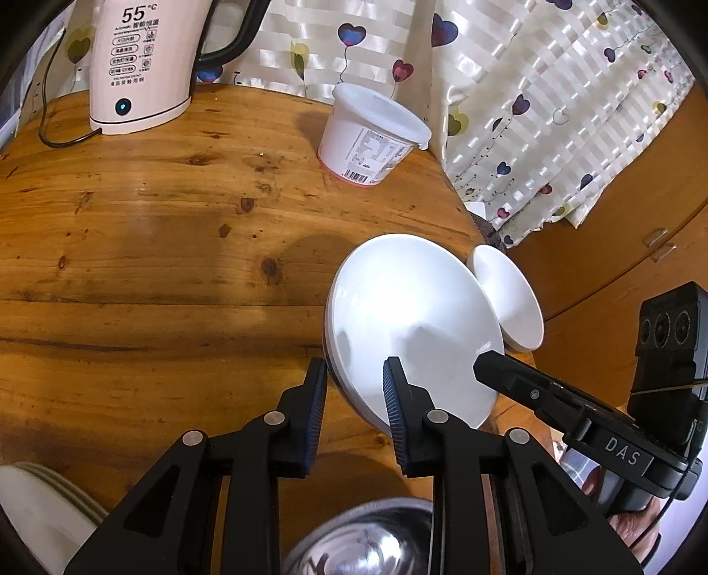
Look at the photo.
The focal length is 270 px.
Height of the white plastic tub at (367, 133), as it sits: 90 mm
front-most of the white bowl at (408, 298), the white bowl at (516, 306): the white bowl at (408, 298)
